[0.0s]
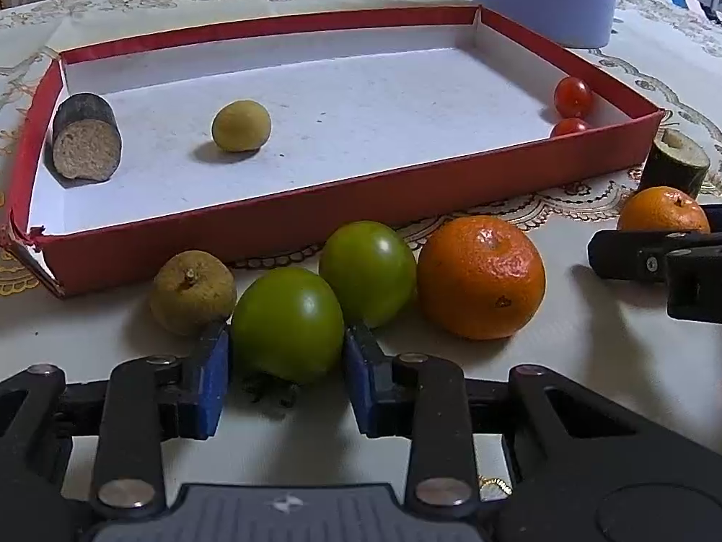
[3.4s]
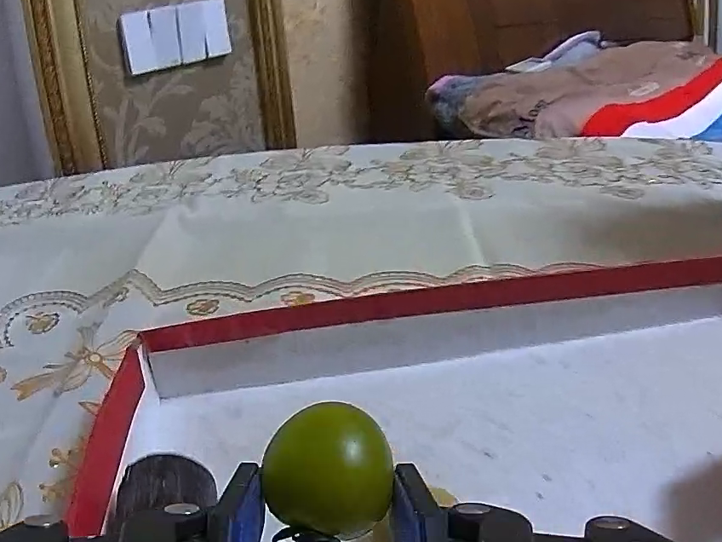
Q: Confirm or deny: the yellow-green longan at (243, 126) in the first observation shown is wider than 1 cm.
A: Yes
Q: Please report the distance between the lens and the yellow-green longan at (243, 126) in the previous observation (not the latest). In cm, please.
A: It's roughly 25.9 cm from the lens.
